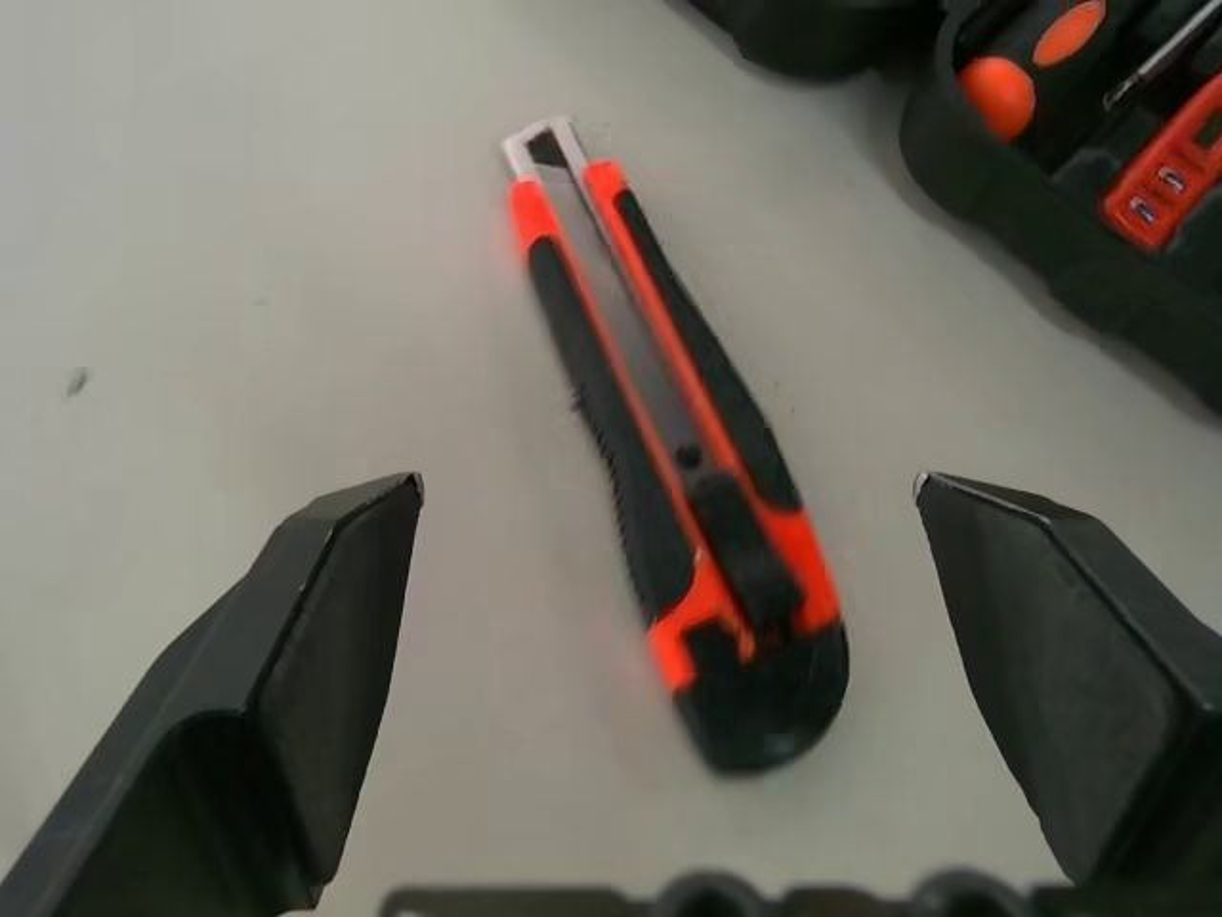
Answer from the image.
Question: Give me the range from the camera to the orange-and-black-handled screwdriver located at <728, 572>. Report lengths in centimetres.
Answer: 14.4

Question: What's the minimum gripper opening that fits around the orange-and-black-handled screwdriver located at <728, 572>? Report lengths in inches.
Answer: 1.4

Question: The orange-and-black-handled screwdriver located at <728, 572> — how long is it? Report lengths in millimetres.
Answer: 140

